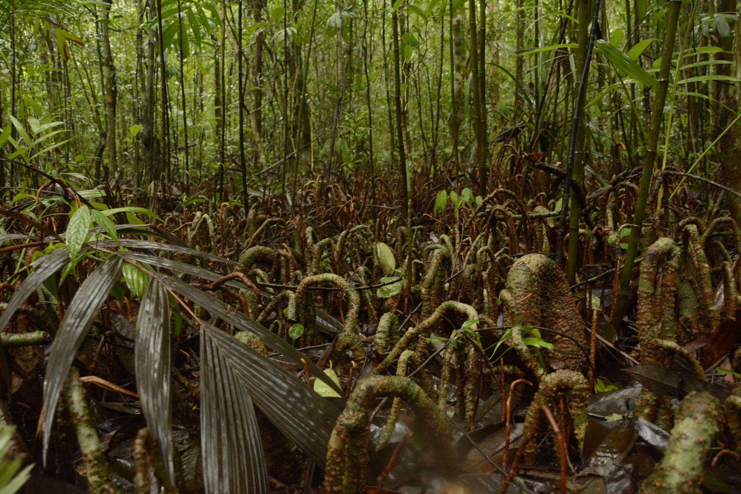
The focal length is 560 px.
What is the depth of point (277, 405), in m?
0.943
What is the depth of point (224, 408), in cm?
90.9
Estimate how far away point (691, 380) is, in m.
1.109
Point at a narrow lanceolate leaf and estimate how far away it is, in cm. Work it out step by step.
Position in the image: (75, 334)
Edge pixels: (44, 461), (113, 256)
Size in pixels = √((113 − 44)² + (461 − 256)²) = 216 px
Physical size ≈ 35.8 cm
Depth = focal length × physical size / size in pixels = 560 × 35.8 / 216 = 92.8 cm
